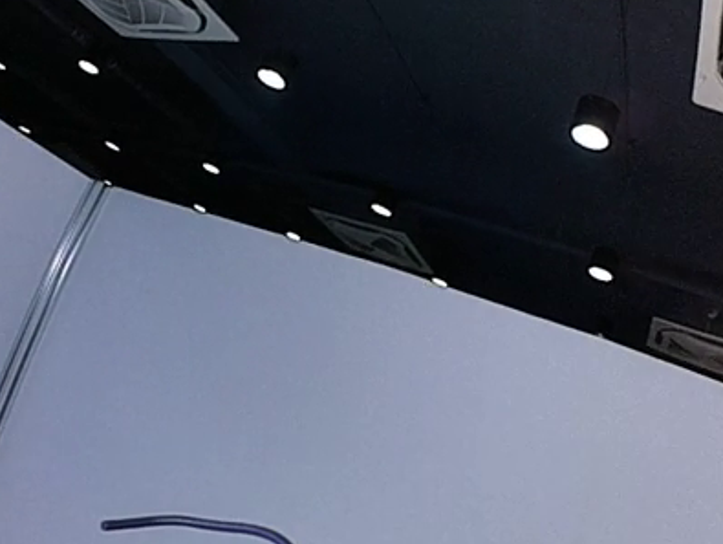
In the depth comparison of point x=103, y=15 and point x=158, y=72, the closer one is point x=103, y=15.
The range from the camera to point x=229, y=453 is 0.8 m.
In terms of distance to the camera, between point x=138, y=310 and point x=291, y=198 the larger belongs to point x=291, y=198.
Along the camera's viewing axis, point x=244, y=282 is 0.9 m out.
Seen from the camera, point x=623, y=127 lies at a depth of 2.5 m.
